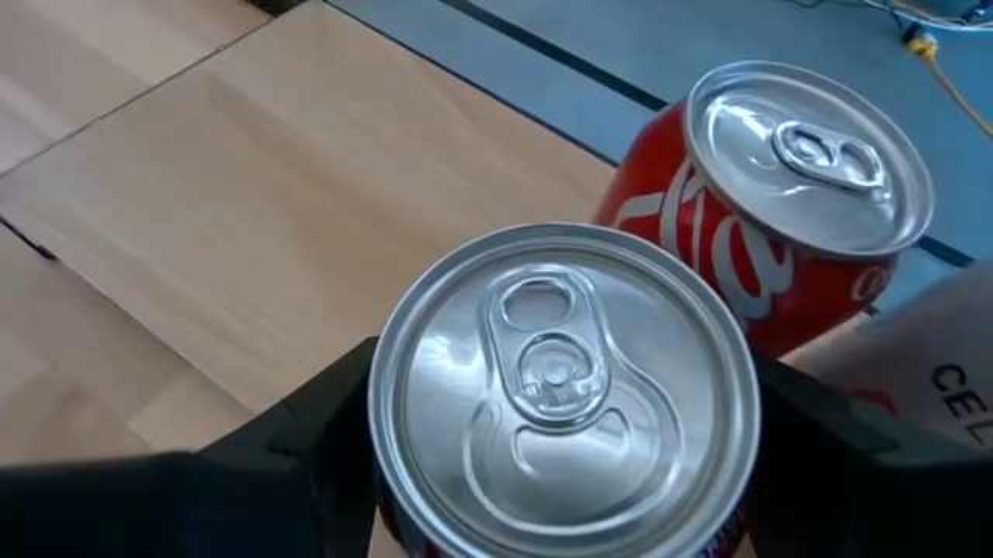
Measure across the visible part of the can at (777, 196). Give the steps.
Physical size: about 6.5 cm
Edge pixels: (666, 110), (887, 282)
Size in pixels = sqrt((887 - 666)^2 + (282 - 110)^2) = 280 px
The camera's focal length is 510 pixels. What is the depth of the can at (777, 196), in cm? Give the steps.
Depth = focal length * physical size / size in pixels = 510 * 6.5 / 280 = 11.8 cm
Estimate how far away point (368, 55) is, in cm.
28.3
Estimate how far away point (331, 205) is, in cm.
22.9
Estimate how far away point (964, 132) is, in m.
1.914
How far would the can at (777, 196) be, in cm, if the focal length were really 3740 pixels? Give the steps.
Depth = focal length * physical size / size in pixels = 3740 * 6.5 / 280 = 86.8 cm
